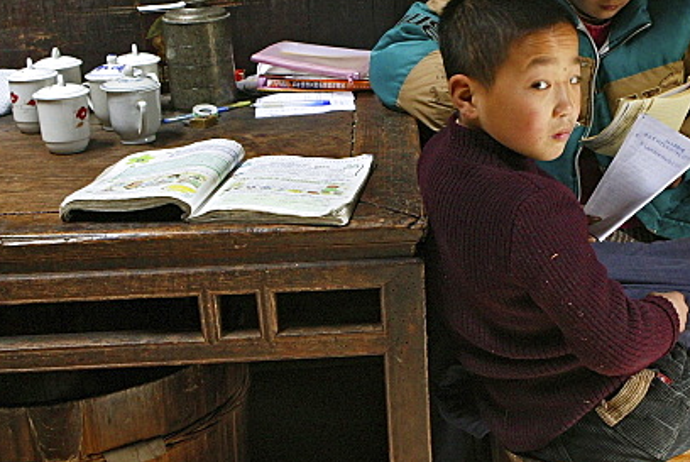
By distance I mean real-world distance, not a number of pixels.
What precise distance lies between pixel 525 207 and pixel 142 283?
642 mm

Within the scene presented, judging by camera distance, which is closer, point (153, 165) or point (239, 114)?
point (153, 165)

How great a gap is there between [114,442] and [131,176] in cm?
54

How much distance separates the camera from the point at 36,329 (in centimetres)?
259

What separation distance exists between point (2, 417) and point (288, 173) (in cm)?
70

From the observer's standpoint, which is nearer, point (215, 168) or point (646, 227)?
point (215, 168)

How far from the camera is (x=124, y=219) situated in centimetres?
202

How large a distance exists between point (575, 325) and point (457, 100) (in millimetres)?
431

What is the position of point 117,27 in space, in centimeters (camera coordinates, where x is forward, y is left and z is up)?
(308, 58, 52)

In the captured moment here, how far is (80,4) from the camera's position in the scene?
3061 millimetres

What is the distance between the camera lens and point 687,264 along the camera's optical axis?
226 cm

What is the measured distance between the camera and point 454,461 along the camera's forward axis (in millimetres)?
2427

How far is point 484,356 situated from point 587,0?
0.95 m

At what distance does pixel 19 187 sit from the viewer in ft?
7.46

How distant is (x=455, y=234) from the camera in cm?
192

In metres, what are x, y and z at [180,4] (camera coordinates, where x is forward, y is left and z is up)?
(2.96, 0.40, 0.56)

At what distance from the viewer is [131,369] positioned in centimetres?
247

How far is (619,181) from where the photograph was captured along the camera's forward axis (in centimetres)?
226

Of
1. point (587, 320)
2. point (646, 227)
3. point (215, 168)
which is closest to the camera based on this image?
point (587, 320)

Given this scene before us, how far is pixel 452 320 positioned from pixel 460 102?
39cm

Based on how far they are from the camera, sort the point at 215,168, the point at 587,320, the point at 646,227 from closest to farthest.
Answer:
the point at 587,320 < the point at 215,168 < the point at 646,227

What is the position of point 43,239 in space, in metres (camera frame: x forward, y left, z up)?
(1.95, 0.48, -0.01)

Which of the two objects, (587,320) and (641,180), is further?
(641,180)
